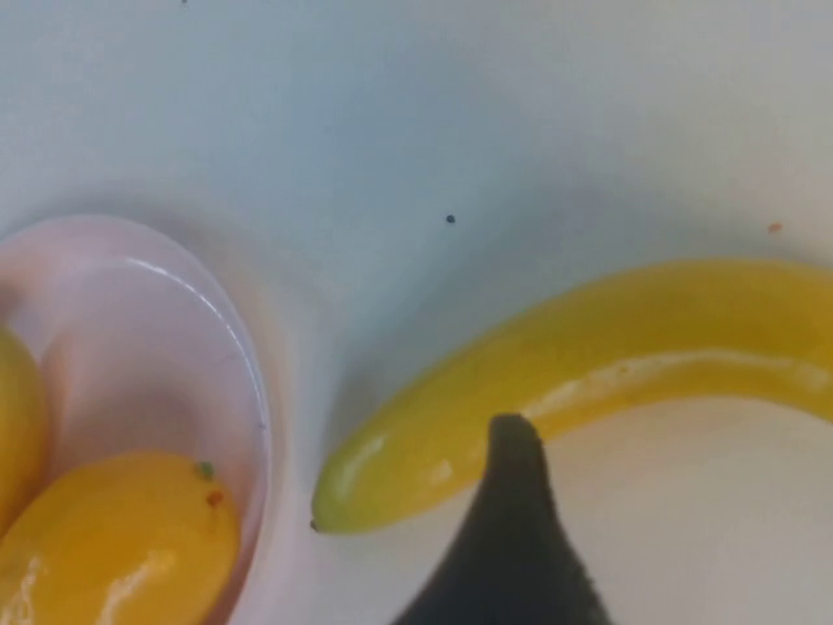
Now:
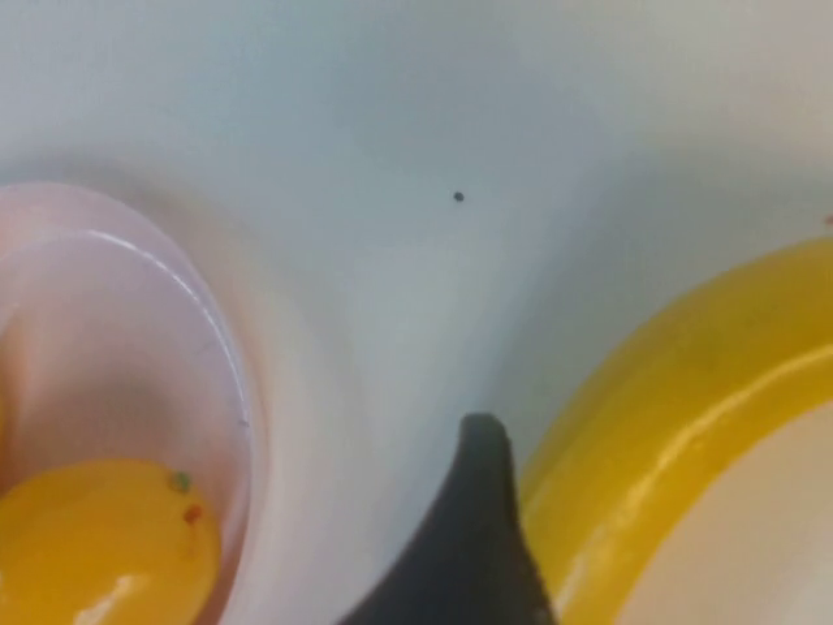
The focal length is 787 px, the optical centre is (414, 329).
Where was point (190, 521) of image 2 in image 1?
[212, 504]
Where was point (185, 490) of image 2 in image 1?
[208, 478]
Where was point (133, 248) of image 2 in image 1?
[165, 270]
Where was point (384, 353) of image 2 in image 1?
[386, 359]
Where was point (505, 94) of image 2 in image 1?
[491, 130]
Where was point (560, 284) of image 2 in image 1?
[540, 293]
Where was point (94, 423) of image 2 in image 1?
[127, 431]
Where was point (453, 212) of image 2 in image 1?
[444, 233]
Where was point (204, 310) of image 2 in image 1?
[227, 324]
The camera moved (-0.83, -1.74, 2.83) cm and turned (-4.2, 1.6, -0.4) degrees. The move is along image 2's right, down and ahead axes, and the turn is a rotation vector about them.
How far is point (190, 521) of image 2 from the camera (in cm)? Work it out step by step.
In image 1: (212, 504)
Lens distortion: small
With the camera's turn undone = (212, 504) rotated by (4.2, -1.6, 0.4) degrees = (190, 444)
Disparity in y = 444 − 521 = -77 px
Pixels from centre = 444 − 329 = 115 px
Depth = (focal length × move down − pixels from centre × move ahead) / disparity = (787 × (-1.74) − 115 × 2.83) / (-77) = (-1369.38 − 325.45) / (-77) = -1694.83 / (-77) = 22.0 cm
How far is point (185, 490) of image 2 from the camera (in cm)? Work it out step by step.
In image 1: (208, 478)
Lens distortion: small
With the camera's turn undone = (208, 478) rotated by (4.2, -1.6, 0.4) degrees = (186, 418)
Disparity in y = 418 − 490 = -72 px
Pixels from centre = 418 − 329 = 89 px
Depth = (focal length × move down − pixels from centre × move ahead) / disparity = (787 × (-1.74) − 89 × 2.83) / (-72) = (-1369.38 − 251.87) / (-72) = -1621.25 / (-72) = 22.5 cm
